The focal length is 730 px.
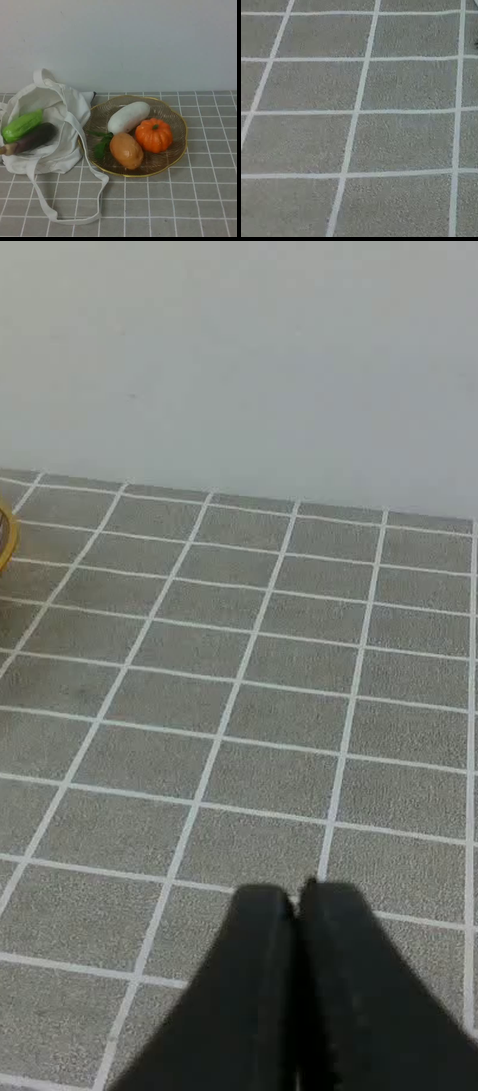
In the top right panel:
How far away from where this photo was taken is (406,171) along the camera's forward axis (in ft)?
0.979

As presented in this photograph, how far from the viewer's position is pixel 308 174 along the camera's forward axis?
303 millimetres

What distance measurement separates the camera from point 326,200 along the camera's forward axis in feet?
0.961

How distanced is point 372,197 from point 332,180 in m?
0.019

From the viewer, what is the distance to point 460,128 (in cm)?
31.2

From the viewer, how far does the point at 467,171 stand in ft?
0.965

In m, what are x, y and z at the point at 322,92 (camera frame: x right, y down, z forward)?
(-0.016, -0.012, 0.338)

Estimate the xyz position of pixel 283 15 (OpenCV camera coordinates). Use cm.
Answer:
(-3.7, -5.2, 38.3)

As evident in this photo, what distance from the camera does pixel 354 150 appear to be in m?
0.310

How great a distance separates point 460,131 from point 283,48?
10.2 cm

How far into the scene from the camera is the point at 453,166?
0.297 m

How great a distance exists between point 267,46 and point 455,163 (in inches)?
4.65

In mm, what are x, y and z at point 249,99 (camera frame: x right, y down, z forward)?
(-47, -8, 340)

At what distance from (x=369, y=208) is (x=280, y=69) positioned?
0.095 m

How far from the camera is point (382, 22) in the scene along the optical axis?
0.371 meters

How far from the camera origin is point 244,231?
0.942 ft

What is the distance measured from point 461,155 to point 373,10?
112mm
